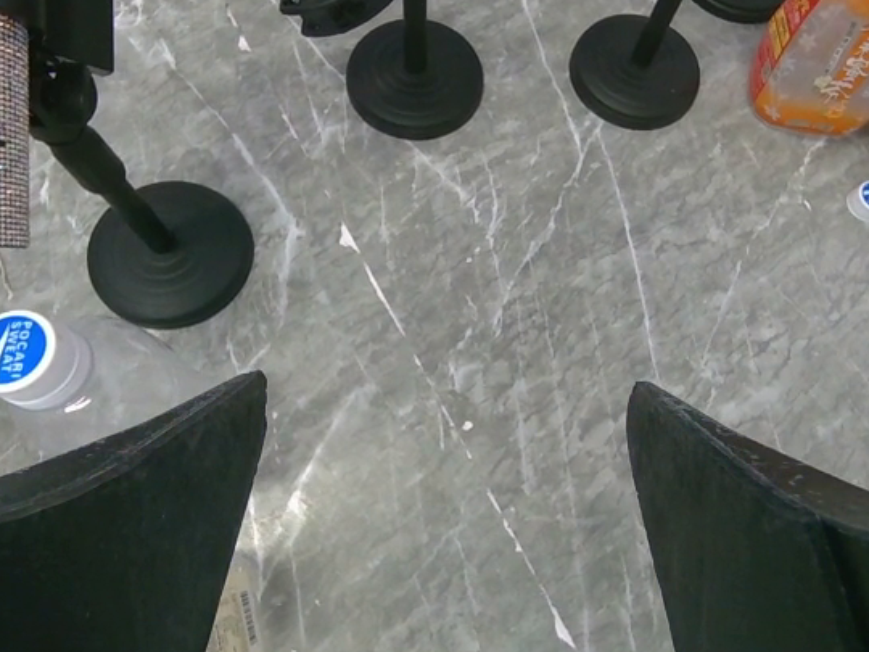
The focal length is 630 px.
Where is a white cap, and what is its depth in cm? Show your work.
Position in the image: (24, 359)
Edges: (8, 400), (47, 321)
Apparent size = √((47 - 8)² + (400 - 321)²) = 88 px
True size ≈ 2.9 cm
Depth = focal length · true size / apparent size = 630 · 2.9 / 88 = 20.8 cm
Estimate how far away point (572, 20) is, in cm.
54.7
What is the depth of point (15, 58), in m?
0.241
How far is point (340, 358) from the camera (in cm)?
43.3
